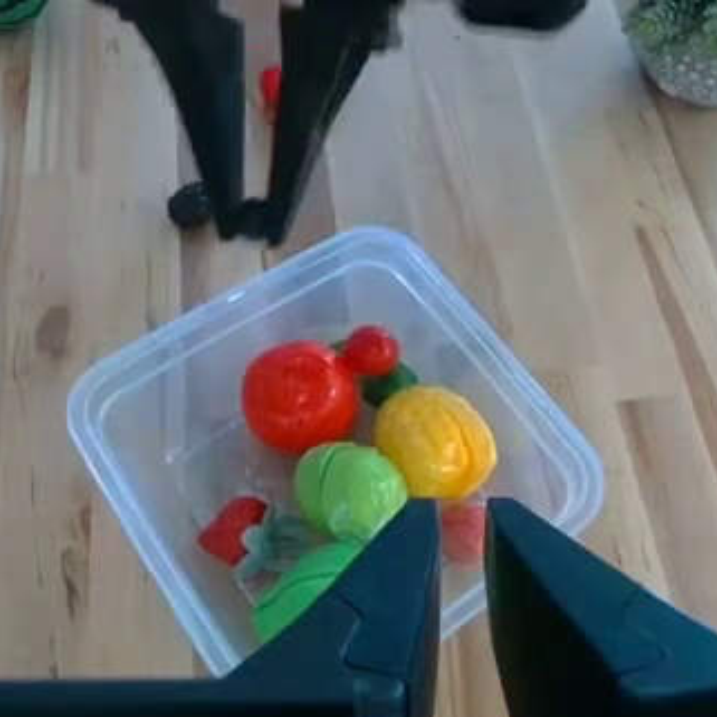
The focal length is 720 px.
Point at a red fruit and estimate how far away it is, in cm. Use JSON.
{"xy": [242, 514], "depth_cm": 34.2}
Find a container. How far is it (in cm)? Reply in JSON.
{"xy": [173, 450], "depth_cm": 37.2}
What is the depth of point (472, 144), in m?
0.486
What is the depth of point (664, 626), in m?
0.066
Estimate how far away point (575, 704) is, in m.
0.066
